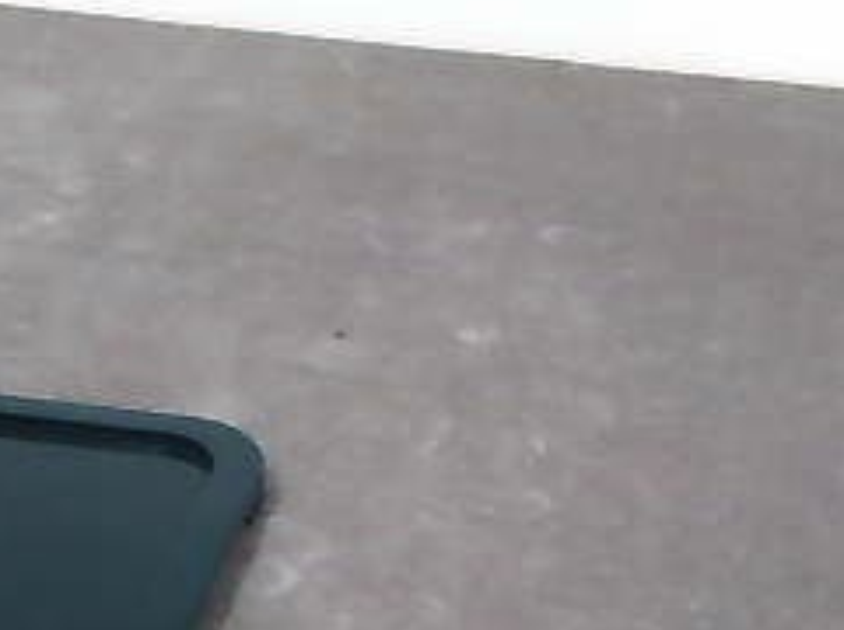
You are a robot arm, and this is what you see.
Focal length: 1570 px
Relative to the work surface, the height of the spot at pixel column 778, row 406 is 0.000m.
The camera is 0.209m above the work surface.
